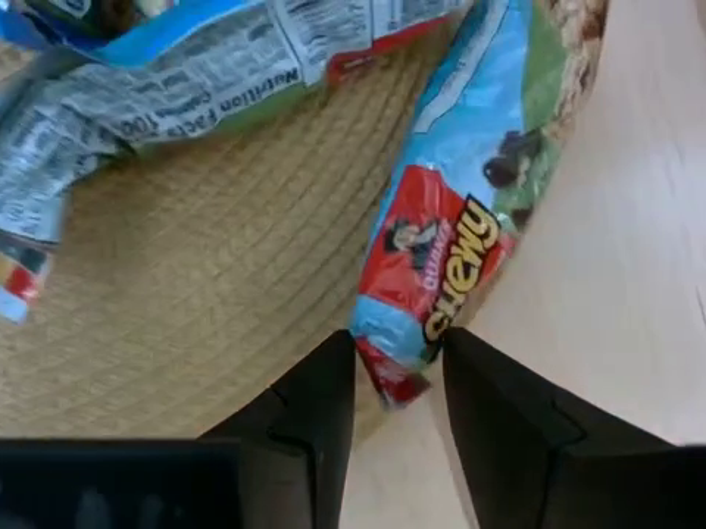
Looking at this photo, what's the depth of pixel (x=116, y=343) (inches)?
4.4 in.
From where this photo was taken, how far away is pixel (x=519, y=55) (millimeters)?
103 mm.
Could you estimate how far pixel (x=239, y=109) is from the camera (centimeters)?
9.9 cm.
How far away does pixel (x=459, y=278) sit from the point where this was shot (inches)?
4.0 in.
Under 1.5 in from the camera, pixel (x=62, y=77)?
No.
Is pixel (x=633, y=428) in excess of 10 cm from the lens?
No.
